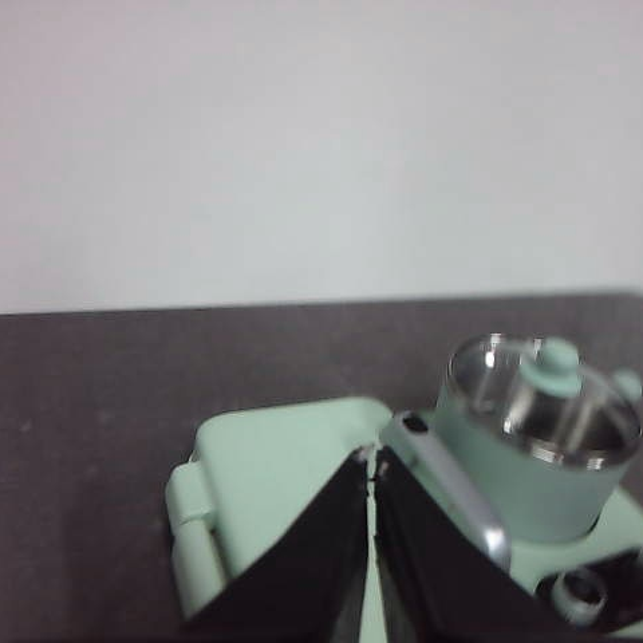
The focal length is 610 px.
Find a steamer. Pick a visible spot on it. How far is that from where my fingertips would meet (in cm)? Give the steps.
Where the fingertips would meet: at (376, 468), depth ~ 12.3 cm
Steamer: at (536, 469), depth ~ 42.8 cm
Forward = object depth - fingertip depth = 42.8 - 12.3 = 30.5 cm
Right of the fingertips ~ 11.4 cm
Down from the fingertips ~ 7.4 cm
Straight-line distance = sqrt(forward**2 + right**2 + down**2) = sqrt(30.5**2 + 11.4**2 + 7.4**2) = 33.4 cm
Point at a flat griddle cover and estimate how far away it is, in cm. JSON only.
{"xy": [275, 462], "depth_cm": 43.9}
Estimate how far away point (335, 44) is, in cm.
68.3
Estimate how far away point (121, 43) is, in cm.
59.4
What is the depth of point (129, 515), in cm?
47.8
